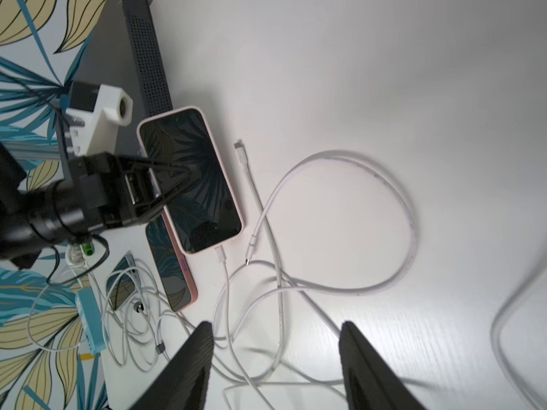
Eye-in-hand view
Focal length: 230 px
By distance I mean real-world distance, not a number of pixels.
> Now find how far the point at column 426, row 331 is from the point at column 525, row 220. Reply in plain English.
The vector from the point at column 525, row 220 to the point at column 426, row 331 has a length of 9.5 cm.
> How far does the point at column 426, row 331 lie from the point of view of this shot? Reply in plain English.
The point at column 426, row 331 is at a depth of 17.4 cm.
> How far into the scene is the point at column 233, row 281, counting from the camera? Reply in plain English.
The point at column 233, row 281 sits 29.7 cm from the camera.
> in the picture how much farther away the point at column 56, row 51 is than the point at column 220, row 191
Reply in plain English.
The distance from the camera to the point at column 56, row 51 minus the distance to the point at column 220, row 191 comes out to 15.2 cm.
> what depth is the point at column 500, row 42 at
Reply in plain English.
In this image, the depth of the point at column 500, row 42 is roughly 13.8 cm.
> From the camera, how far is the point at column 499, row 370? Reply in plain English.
Along the camera's viewing axis, the point at column 499, row 370 is 15.1 cm out.
